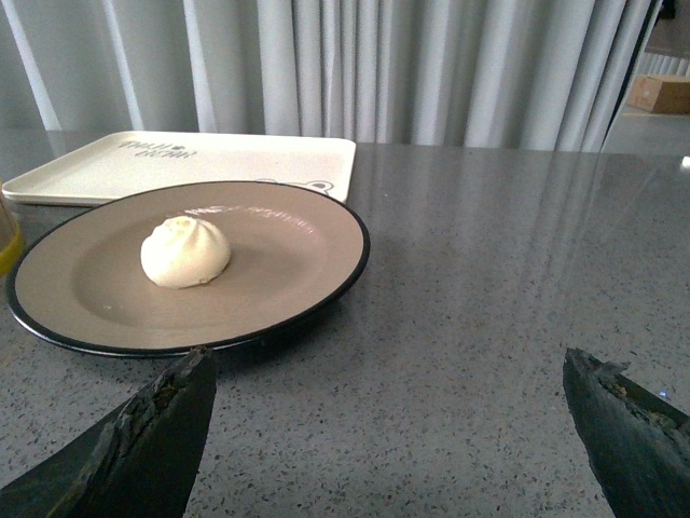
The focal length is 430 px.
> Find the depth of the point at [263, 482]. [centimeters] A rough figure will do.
19
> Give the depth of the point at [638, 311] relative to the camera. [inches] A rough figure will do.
12
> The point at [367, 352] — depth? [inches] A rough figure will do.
11
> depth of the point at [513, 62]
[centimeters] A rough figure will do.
64
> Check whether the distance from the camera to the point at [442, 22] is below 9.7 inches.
nope
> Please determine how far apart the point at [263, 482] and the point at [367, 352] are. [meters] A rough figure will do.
0.10
